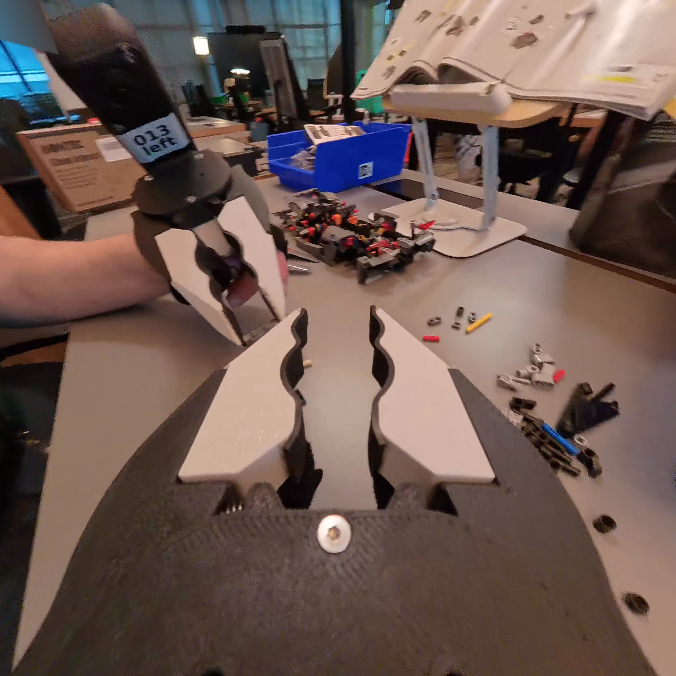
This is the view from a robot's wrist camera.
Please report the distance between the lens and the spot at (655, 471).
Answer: 17.8 cm
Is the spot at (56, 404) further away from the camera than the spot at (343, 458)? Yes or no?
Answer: yes
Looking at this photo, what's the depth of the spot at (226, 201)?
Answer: 20.7 cm
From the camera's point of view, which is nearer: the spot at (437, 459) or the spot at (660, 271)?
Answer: the spot at (437, 459)
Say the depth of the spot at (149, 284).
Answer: 31.3 cm
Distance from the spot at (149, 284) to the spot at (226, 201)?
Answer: 17.1 cm
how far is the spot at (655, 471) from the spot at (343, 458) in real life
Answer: 19.6 cm
